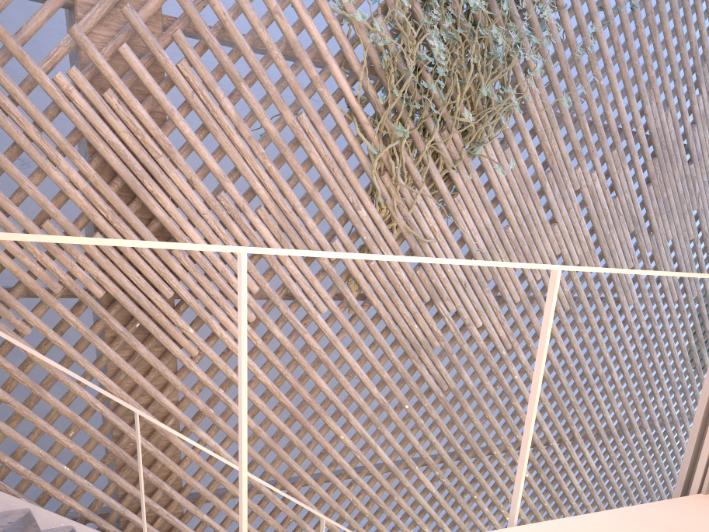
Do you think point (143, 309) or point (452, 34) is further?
point (452, 34)

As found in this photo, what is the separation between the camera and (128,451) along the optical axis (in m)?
2.24

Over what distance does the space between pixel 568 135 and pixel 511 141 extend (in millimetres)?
431

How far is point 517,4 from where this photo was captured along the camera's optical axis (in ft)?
9.96

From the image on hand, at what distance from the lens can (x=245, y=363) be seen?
918 millimetres

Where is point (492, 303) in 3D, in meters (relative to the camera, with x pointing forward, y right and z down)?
(3.08, 0.63, 0.17)

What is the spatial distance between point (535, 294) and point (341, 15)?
1.44m

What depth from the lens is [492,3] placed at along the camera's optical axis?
2923 mm

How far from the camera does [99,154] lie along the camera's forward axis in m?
2.17

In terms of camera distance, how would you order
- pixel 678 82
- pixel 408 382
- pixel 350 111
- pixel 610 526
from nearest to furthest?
pixel 610 526 < pixel 350 111 < pixel 408 382 < pixel 678 82

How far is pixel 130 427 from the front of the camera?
2161 millimetres

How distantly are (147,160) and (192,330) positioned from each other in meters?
0.52

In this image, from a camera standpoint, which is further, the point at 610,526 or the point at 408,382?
the point at 408,382

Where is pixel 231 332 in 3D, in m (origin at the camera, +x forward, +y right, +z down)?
(2.36, -0.44, 0.23)

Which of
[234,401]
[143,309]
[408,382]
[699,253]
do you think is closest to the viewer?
[143,309]

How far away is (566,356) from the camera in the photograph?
11.2ft

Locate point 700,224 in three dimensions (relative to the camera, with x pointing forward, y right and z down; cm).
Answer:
(395, 195, -21)

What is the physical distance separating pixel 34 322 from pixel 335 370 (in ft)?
3.62

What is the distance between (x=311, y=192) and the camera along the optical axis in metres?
2.52

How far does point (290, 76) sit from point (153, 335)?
95cm

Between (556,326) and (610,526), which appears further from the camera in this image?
(556,326)

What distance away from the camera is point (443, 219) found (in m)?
2.88

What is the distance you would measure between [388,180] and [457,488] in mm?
1510
